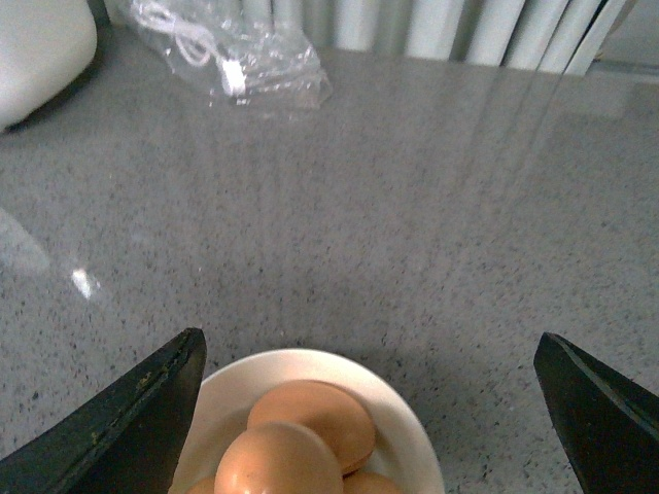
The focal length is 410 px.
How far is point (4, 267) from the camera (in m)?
0.26
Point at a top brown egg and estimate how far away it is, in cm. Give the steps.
Location: (316, 406)
Opposite edges: (266, 394), (374, 447)
Size in the image = sqrt((374 - 266)^2 + (447 - 394)^2) = 120 px
Real size ≈ 5.2 cm
Distance from the camera = focal length * real size / size in the image = 410 * 5.2 / 120 = 17.8 cm
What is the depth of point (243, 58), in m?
0.40
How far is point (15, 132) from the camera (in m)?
0.35
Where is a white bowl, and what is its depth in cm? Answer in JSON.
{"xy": [404, 457], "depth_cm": 17.0}
